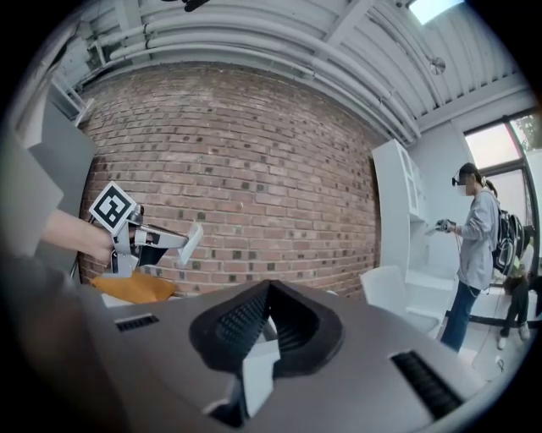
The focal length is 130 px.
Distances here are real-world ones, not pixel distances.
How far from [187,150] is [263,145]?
1.393ft

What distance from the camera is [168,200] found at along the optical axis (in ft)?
1.668

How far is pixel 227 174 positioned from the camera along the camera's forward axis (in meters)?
0.610

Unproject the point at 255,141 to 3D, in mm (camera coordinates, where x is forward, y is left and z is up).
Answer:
(673, 105, 441)

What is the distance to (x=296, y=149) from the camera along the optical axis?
758 millimetres

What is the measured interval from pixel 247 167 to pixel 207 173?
0.213 metres

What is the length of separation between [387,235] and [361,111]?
59.68 inches

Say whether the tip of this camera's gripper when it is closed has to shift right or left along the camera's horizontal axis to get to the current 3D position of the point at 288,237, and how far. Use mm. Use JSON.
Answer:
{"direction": "right", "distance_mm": 89}

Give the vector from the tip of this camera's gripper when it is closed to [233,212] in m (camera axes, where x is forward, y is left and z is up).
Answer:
(0.499, 0.189, 0.076)

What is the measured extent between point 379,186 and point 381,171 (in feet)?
0.464

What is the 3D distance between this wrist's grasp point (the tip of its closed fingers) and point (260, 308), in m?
0.027

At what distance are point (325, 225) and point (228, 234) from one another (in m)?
0.581

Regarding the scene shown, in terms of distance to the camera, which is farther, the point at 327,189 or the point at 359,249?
the point at 359,249

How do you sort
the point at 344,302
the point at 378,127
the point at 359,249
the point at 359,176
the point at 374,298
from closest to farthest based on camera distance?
the point at 344,302 → the point at 374,298 → the point at 359,249 → the point at 359,176 → the point at 378,127

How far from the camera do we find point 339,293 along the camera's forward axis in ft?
2.558

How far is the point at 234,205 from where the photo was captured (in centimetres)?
61.0

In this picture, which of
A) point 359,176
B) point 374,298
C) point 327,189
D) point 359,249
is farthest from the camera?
point 359,176

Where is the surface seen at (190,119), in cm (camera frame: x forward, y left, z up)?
(55.9, 48.9, 57.5)

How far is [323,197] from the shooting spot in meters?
0.789

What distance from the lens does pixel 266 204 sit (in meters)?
0.662

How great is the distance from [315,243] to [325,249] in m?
0.093

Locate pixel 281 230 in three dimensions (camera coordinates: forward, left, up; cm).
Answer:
(67.8, -4.4, -7.1)

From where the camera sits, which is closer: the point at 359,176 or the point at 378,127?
the point at 359,176

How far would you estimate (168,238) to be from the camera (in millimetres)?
205

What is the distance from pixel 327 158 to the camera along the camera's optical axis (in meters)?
0.837

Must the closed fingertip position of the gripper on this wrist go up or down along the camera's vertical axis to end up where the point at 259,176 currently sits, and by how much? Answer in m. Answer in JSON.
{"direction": "up", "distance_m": 0.274}

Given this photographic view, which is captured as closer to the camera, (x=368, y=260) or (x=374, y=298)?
(x=374, y=298)
